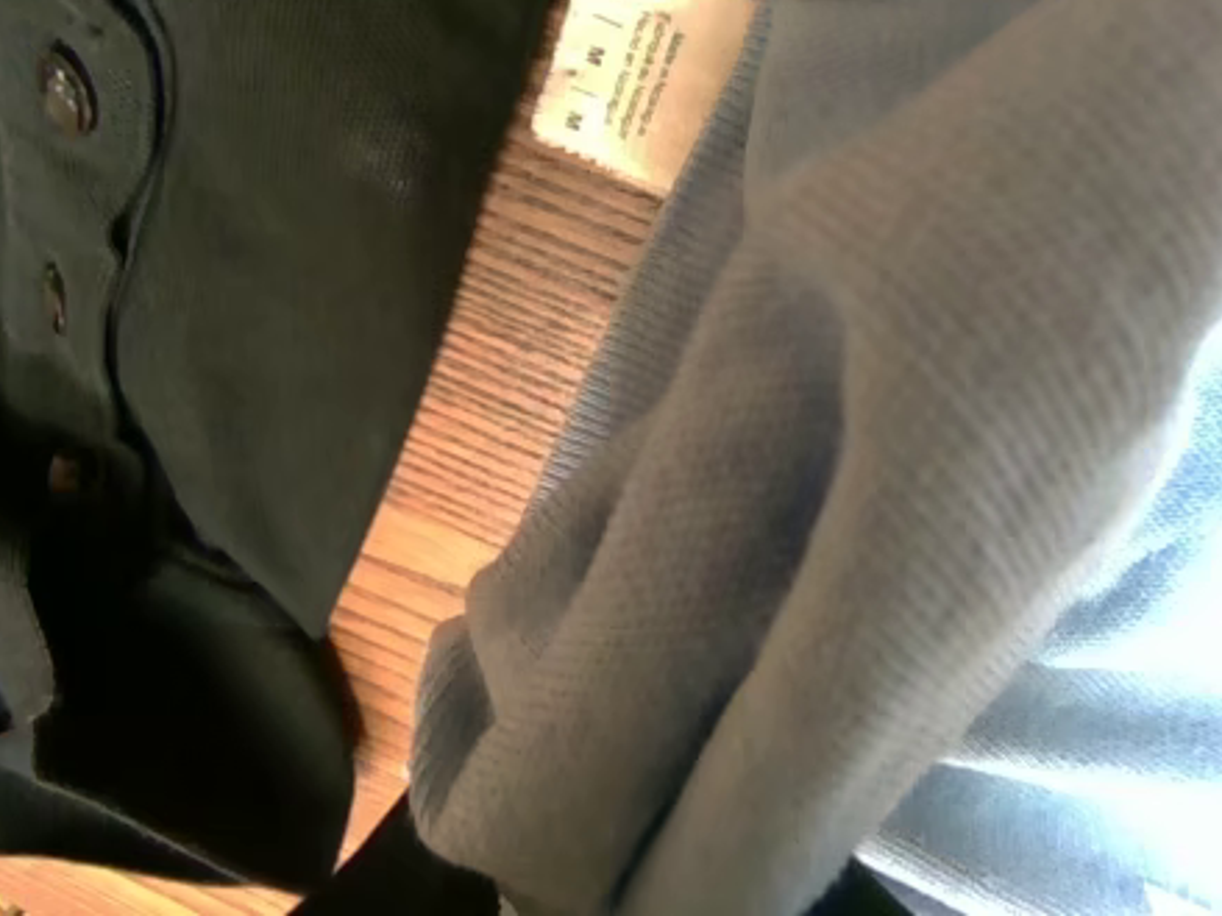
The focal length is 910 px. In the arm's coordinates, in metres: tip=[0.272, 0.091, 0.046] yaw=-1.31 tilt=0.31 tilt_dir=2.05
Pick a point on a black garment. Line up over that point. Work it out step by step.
Black garment: at (112, 135)
Spot straight below the gripper: (697, 511)
Offset right in the picture ~ -0.082 m
Offset up in the picture ~ 0.049 m
Picture right, in the arm's axes = (cos(yaw), sin(yaw)) = (cos(-1.31), sin(-1.31)) = (0.258, -0.966)
Picture up, in the arm's axes = (-sin(yaw), cos(yaw)) = (0.966, 0.258)
Move = offset right * picture right + offset up * picture up = -0.082 * (0.258, -0.966) + 0.049 * (0.966, 0.258) = (0.026, 0.092) m
New position = tip + move = (0.272, 0.091) + (0.026, 0.092) = (0.298, 0.183) m
Distance to move = sqrt(0.026**2 + 0.092**2) = 0.096 m
Lined up before moving (within 0.02 m)? 0.096 >= 0.02, so no
